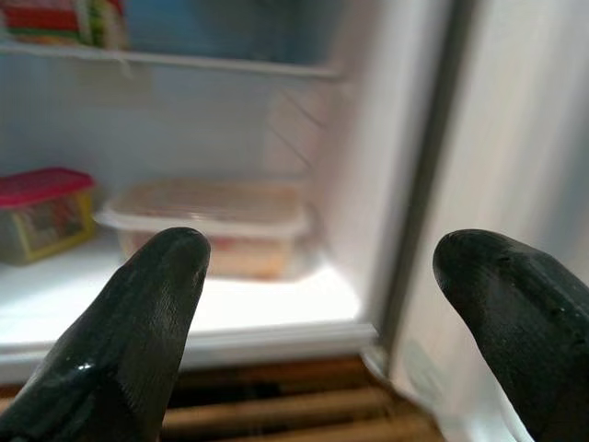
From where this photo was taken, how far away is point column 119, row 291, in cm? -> I'd estimate 6.5 centimeters.
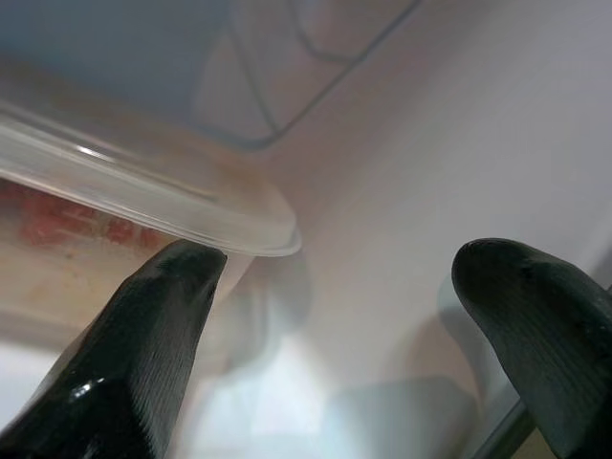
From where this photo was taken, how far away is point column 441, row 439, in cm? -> I'd estimate 10.7 centimeters.
